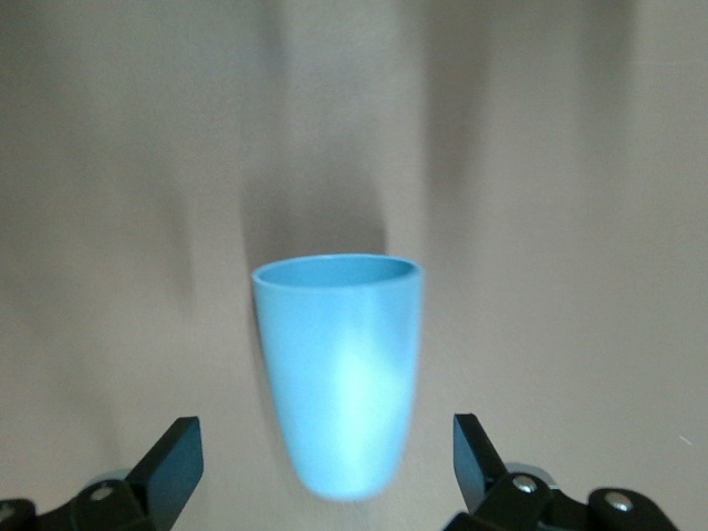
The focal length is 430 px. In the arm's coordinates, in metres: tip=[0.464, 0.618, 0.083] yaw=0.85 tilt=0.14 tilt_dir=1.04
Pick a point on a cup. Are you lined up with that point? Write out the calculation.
Cup: pixel (336, 371)
Where the gripper would land: (323, 394)
Offset right in the image ≈ 0.006 m
Offset up in the image ≈ 0.012 m
Image right, in the arm's axes = (cos(yaw), sin(yaw)) = (cos(0.85), sin(0.85)) = (0.660, 0.751)
Image up, in the arm's axes = (-sin(yaw), cos(yaw)) = (-0.751, 0.660)
Move = offset right * image right + offset up * image up = 0.006 * (0.660, 0.751) + 0.012 * (-0.751, 0.660) = (-0.005, 0.012) m
New position = tip + move = (0.464, 0.618) + (-0.005, 0.012) = (0.459, 0.630) m
Distance to move = sqrt((-0.005)^2 + 0.012^2) = 0.013 m
Lined up (within 0.02 m)? 0.013 < 0.02, so yes
